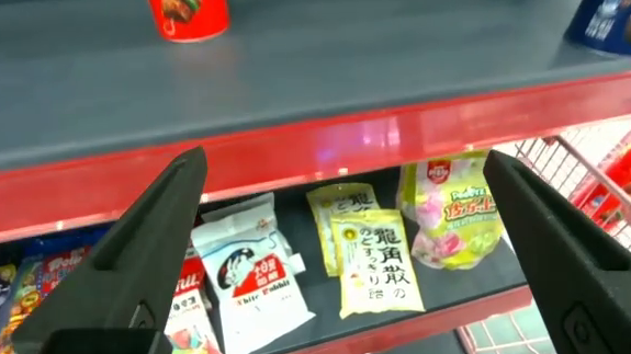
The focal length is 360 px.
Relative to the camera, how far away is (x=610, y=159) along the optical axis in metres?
0.511

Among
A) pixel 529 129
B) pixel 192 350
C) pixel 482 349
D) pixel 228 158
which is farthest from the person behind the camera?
pixel 482 349

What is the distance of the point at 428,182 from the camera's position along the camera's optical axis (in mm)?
535

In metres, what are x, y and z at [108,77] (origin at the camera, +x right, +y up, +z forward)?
(-0.162, 0.078, 0.285)

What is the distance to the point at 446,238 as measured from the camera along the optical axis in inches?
22.40

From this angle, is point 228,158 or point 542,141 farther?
point 542,141

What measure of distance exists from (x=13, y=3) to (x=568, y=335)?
1.855 ft

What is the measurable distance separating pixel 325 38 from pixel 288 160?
0.143 m

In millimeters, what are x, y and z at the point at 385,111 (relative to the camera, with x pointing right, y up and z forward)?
(48, 44, 243)

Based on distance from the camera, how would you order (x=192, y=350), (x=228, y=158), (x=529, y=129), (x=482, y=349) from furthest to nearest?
1. (x=482, y=349)
2. (x=192, y=350)
3. (x=529, y=129)
4. (x=228, y=158)

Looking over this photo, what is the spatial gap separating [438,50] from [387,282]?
0.394 m

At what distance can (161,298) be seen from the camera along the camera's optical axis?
0.092m

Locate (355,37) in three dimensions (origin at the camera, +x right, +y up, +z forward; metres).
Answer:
(0.035, 0.123, 0.319)

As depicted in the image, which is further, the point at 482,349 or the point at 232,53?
the point at 482,349

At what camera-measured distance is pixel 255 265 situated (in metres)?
0.575

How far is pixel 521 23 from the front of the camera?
334 mm

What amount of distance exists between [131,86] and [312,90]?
0.138 metres

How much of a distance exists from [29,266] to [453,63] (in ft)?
2.252

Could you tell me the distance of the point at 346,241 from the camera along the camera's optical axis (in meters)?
0.623

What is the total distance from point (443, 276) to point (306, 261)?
234 millimetres

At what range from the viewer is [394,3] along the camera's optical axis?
1.248ft

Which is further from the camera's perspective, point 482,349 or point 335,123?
point 482,349

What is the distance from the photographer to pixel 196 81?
0.273m
